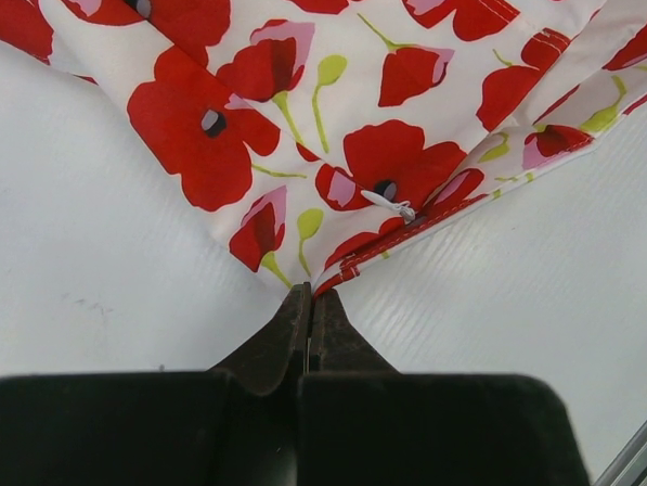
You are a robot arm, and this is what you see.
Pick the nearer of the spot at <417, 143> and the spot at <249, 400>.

the spot at <249, 400>

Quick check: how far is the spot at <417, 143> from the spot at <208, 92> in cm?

approximately 9.3 cm

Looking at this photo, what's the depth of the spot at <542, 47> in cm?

approximately 17.3 cm

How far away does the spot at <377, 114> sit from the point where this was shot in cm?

approximately 18.2 cm

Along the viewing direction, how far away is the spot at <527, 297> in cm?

approximately 20.9 cm

